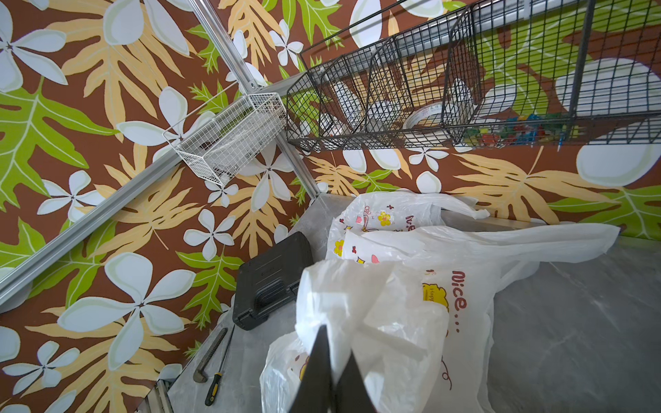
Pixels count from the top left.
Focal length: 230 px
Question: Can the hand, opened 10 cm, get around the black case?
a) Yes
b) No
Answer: b)

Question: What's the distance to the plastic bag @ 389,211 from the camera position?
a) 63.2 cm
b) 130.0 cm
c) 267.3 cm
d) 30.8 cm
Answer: a)

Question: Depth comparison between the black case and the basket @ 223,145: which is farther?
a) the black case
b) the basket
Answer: a)

